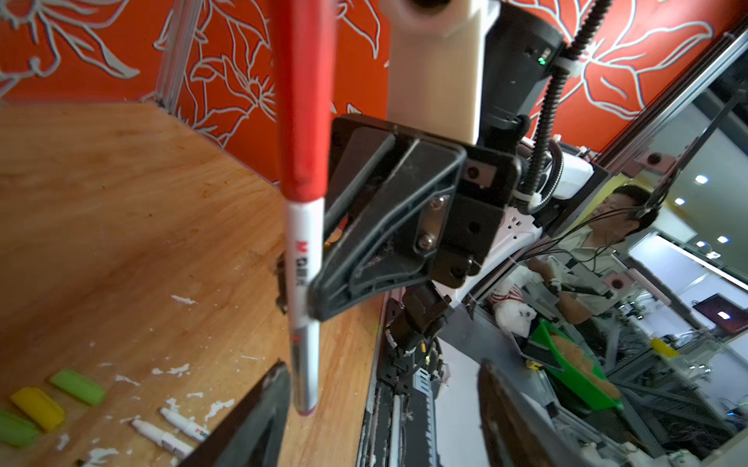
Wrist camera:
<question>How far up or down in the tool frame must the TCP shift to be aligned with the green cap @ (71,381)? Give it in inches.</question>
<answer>Down by 6 inches</answer>
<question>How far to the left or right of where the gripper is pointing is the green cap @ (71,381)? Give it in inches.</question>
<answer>Left by 11 inches</answer>
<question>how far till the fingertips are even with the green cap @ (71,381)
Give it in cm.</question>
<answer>10 centimeters</answer>
